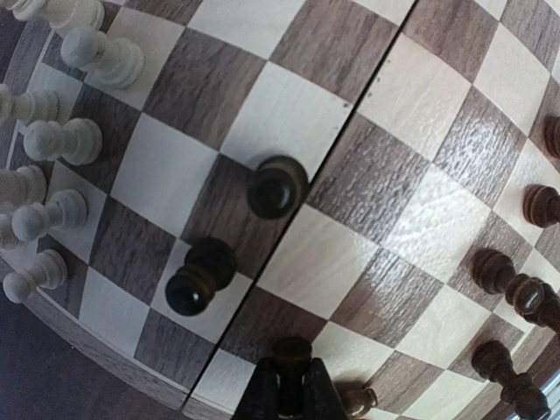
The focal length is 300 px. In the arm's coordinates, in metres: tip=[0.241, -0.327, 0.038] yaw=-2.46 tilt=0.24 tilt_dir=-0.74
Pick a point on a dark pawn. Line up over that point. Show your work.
Dark pawn: pixel (208, 270)
Going straight down, the gripper lands at: (291, 371)
Offset right in the picture ≈ -0.021 m
Offset up in the picture ≈ 0.042 m
Picture right, in the arm's axes = (cos(yaw), sin(yaw)) = (cos(-2.46), sin(-2.46)) = (-0.777, -0.630)
Picture up, in the arm's axes = (-sin(yaw), cos(yaw)) = (0.630, -0.777)
Move = offset right * picture right + offset up * picture up = -0.021 * (-0.777, -0.630) + 0.042 * (0.630, -0.777) = (0.043, -0.019) m
Target = tip + move = (0.241, -0.327) + (0.043, -0.019) = (0.284, -0.346) m
Distance to move = sqrt(0.043^2 + (-0.019)^2) = 0.047 m
Lined up before moving (within 0.02 m)? 0.047 >= 0.02, so no
